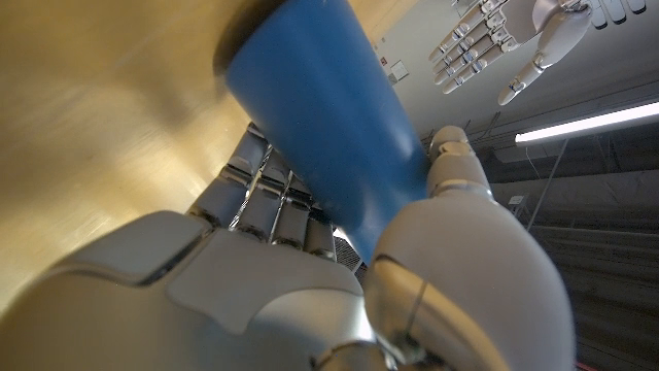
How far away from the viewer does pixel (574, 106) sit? That's 354.5 centimetres.
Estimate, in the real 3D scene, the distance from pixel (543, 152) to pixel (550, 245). The distance is about 195.0 centimetres.
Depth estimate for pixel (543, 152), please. 398.9 centimetres.
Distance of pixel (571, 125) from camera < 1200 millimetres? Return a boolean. False
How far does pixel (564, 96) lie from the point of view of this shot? 357.6 centimetres, roughly.
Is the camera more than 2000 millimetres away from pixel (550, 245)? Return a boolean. True
